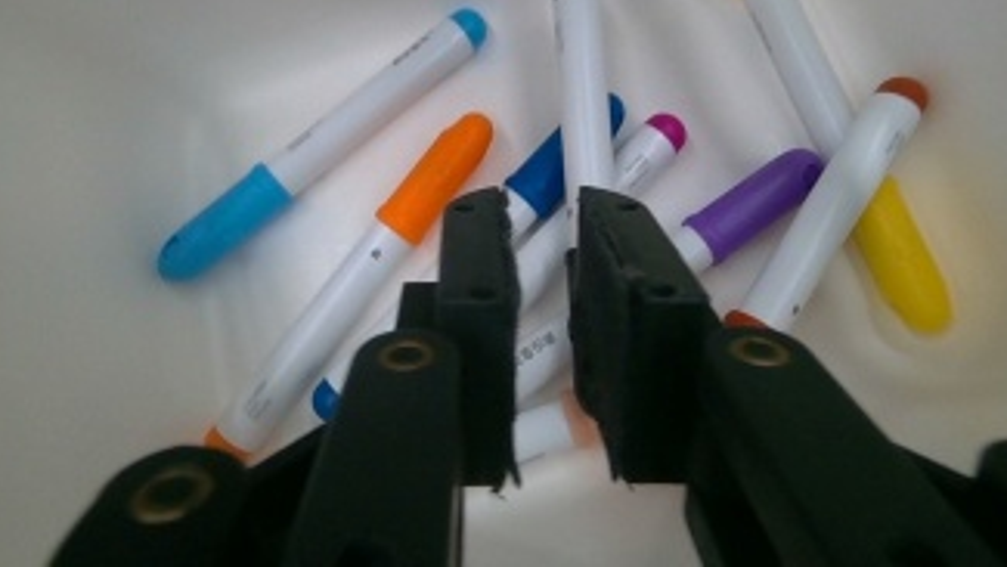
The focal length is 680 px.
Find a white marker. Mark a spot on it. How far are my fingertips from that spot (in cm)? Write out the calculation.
Where the fingertips would meet: pixel (534, 247), depth ≈ 11.2 cm
White marker: pixel (887, 122), depth ≈ 20.1 cm
Forward = object depth - fingertip depth = 20.1 - 11.2 = 8.9 cm
Right of the fingertips ≈ 11.3 cm
Down from the fingertips ≈ -3.1 cm
Straight-line distance = √(forward² + right² + down²) = √(8.9² + 11.3² + (-3.1)²) = 14.7 cm
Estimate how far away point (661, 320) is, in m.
0.076
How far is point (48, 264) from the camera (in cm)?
17.1
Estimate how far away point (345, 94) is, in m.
0.240
